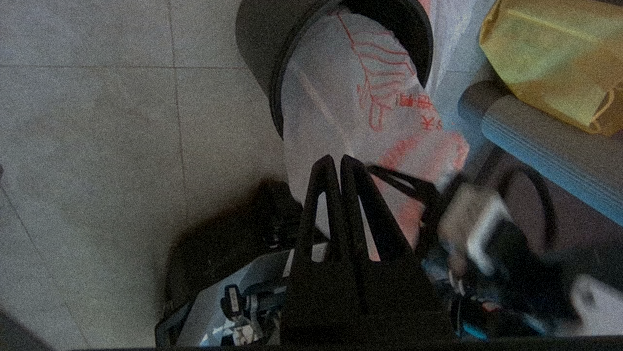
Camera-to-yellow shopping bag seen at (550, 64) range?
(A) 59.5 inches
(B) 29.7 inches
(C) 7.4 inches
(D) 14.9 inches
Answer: B
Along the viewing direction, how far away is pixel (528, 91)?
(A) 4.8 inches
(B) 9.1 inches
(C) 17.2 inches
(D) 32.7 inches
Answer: D
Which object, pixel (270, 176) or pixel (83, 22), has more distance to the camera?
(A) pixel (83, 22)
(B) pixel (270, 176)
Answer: B
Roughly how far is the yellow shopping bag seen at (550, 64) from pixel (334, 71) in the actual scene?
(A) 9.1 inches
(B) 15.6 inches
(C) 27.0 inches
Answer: C
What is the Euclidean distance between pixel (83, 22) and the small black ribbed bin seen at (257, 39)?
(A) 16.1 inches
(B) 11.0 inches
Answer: B
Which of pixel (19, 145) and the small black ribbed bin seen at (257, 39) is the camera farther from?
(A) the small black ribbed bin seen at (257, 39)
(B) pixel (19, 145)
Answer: B
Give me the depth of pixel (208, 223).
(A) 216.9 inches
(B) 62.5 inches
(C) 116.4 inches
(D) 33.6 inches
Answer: D
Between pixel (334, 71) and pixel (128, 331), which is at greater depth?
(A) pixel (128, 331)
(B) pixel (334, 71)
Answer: A
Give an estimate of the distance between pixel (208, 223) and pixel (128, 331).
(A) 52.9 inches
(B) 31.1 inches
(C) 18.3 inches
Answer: C
